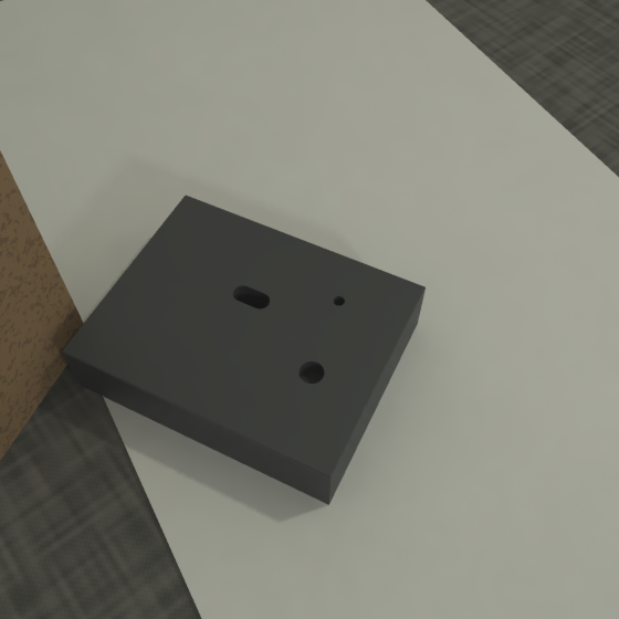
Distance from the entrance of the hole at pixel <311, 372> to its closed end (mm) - 8mm
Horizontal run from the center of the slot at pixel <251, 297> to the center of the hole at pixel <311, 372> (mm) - 41mm
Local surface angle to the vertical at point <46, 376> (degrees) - 0 degrees
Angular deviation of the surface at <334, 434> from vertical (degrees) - 90 degrees
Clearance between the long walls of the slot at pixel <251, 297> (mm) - 8mm
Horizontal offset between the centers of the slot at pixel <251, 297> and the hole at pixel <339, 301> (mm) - 34mm
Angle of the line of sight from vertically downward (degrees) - 34 degrees
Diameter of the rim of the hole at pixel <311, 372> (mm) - 9mm
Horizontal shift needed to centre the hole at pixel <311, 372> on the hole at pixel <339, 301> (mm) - 34mm
